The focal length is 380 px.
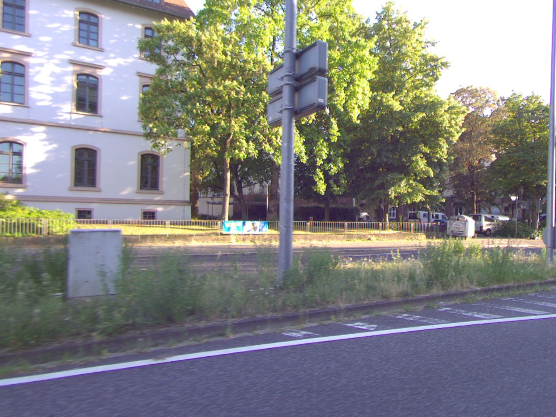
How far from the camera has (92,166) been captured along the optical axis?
93.5ft

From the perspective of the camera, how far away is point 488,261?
7.33 m

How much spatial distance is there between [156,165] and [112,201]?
3.29 metres

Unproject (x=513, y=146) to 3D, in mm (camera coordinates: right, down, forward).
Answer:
(18454, -4673, 28085)

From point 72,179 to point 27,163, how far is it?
221 cm

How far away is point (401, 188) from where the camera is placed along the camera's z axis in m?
23.8

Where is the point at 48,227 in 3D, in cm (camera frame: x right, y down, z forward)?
(-1029, 82, 1815)

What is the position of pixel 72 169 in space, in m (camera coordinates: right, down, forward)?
(-11.72, -2.14, 22.91)

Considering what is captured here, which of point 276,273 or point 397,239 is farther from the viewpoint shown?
point 397,239

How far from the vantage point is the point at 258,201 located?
47.4 meters

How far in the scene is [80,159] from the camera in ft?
93.6

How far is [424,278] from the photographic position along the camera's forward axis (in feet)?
21.9

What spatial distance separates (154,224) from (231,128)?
7138mm

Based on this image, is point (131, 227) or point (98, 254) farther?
point (131, 227)

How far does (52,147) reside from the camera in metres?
22.4

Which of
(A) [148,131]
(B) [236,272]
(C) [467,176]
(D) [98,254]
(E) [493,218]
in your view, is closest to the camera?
(D) [98,254]

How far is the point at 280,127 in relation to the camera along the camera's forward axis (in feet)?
21.4

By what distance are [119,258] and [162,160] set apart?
2133cm

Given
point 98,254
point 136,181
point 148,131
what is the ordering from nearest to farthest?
point 98,254, point 148,131, point 136,181

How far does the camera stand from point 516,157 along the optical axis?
3157 centimetres

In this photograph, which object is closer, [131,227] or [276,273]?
[276,273]

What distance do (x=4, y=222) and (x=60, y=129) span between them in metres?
7.21

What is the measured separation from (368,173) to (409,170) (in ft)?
9.12
